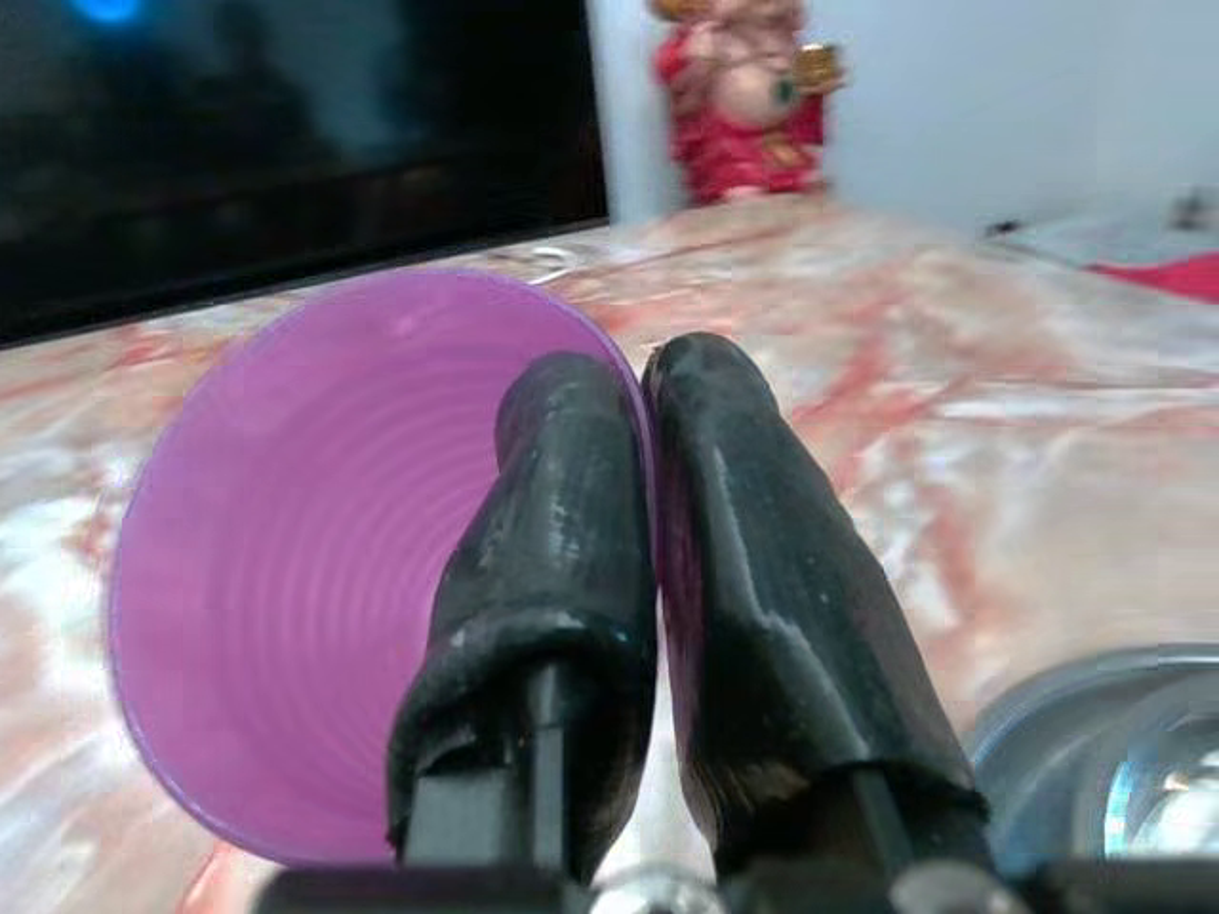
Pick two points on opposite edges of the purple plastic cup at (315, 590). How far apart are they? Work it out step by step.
Real size ≈ 7.5 cm
Edge pixels: (173, 796), (526, 286)
Size in the image = √((526 − 173)² + (796 − 286)²) = 620 px
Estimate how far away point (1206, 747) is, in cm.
19.2
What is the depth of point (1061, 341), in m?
0.474
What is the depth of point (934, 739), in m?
0.065
